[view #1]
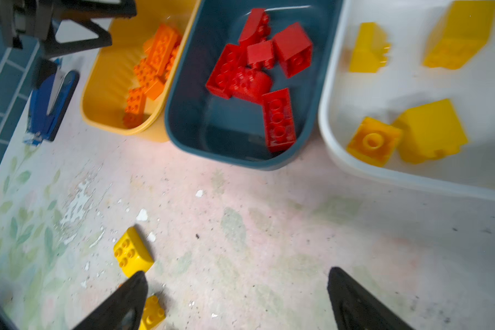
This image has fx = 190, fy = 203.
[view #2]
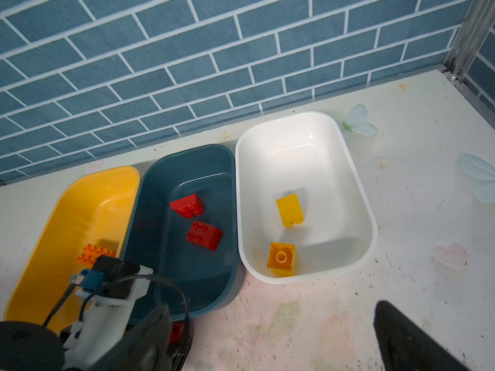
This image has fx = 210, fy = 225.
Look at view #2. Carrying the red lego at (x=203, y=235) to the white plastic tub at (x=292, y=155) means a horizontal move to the right in the frame.
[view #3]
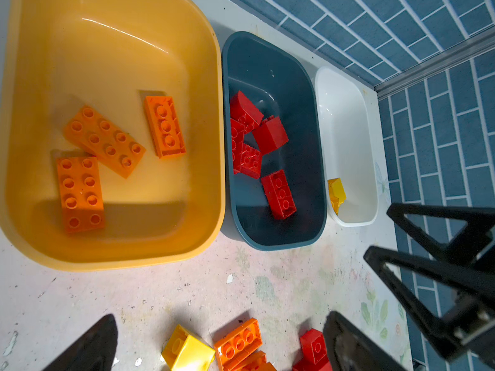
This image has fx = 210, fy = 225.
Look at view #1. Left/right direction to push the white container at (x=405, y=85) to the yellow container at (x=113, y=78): left.
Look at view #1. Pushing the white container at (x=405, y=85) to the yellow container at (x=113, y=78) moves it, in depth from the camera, farther
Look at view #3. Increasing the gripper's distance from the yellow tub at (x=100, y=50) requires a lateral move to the right.
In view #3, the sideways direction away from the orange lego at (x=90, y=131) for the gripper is right.
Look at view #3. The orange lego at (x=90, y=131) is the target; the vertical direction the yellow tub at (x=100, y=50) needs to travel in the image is down.
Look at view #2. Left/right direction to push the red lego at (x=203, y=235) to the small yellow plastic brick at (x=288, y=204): right.
